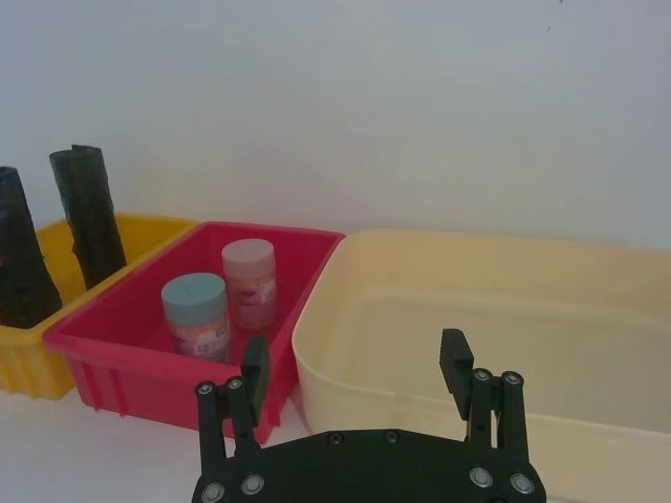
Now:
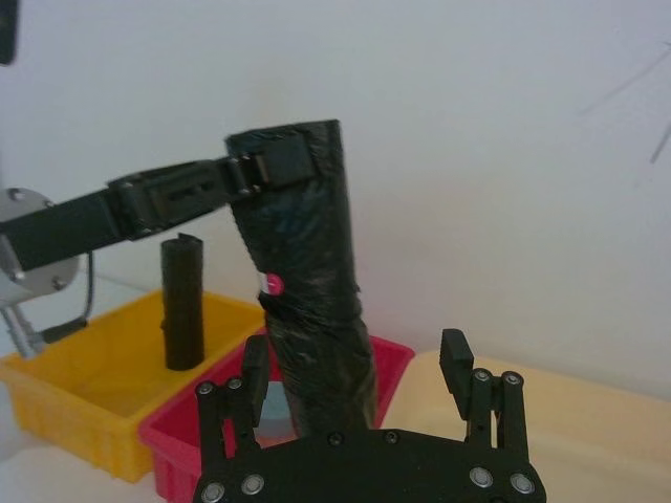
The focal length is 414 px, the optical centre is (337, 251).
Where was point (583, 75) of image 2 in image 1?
out of view
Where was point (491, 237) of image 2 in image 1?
[409, 109]
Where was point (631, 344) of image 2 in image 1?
[552, 200]
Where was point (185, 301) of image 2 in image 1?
[93, 217]
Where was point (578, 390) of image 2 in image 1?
[505, 249]
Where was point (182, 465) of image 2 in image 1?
[98, 361]
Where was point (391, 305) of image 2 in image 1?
[320, 199]
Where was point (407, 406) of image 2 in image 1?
[343, 290]
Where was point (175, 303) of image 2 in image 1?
[82, 220]
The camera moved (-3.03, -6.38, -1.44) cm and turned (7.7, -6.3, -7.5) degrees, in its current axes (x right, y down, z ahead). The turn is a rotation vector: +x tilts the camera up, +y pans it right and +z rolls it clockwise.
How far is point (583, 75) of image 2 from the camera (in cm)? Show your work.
Match in image 1: out of view, so can't triangulate
Depth: about 39.3 cm
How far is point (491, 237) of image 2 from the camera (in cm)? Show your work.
Match in image 1: (409, 109)
Lens distortion: small
Corrected for the turn = (409, 109) rotated by (-7.7, 6.3, 7.5) degrees = (468, 179)
Shift in y = 179 - 237 = -58 px
Pixels from centre = 179 - 251 = -72 px
Depth = (focal length * move down - pixels from centre * move ahead) / shift = (414 * (-6.38) - (-72) * (-1.44)) / (-58) = (-2641.32 - 103.68) / (-58) = -2745 / (-58) = 47.3 cm
